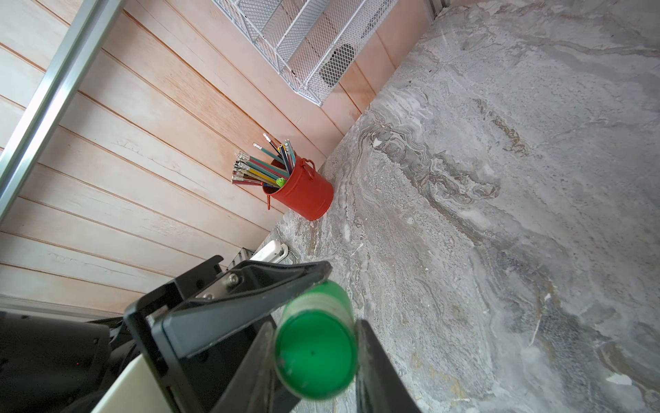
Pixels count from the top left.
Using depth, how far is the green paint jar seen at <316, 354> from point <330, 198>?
40.4 cm.
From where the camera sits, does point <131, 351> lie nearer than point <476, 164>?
Yes.
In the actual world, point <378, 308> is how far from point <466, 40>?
46.1 cm.
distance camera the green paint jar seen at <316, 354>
7.9 cm.
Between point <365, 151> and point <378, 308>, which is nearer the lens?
Point <378, 308>.
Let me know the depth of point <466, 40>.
41.6 cm.
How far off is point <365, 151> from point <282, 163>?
17.3 cm.
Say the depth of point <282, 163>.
48.1 cm.
